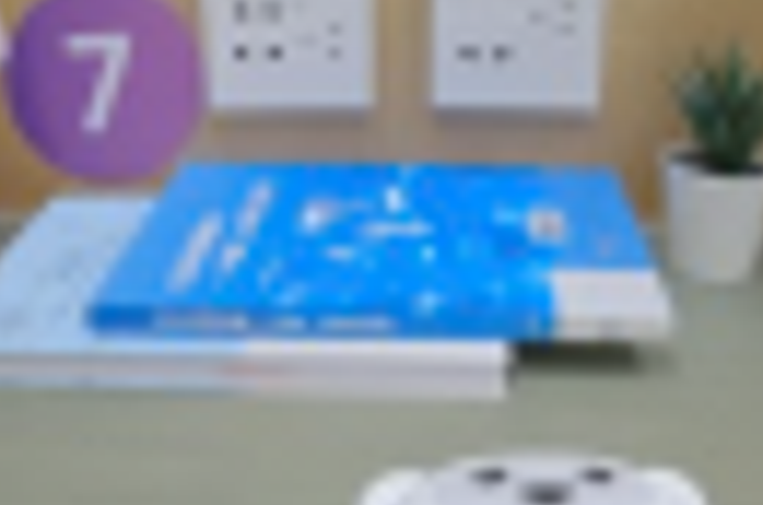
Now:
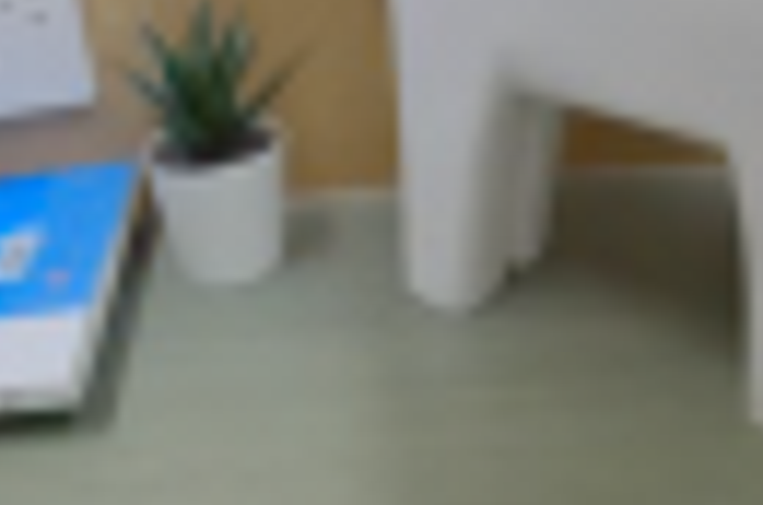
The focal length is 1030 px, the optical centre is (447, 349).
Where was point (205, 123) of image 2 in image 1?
[737, 140]
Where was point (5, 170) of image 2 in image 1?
[492, 159]
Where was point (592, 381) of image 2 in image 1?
out of view
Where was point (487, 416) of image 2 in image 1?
out of view
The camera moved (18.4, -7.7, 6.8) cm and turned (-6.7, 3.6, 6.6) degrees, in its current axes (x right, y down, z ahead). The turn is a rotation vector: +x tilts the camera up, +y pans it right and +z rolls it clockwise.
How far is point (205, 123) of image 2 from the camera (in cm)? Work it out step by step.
In image 1: (737, 140)
Lens distortion: too large to triangulate
Depth ≈ 39.0 cm
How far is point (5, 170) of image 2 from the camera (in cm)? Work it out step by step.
In image 1: (492, 159)
Lens distortion: too large to triangulate
Depth ≈ 44.9 cm
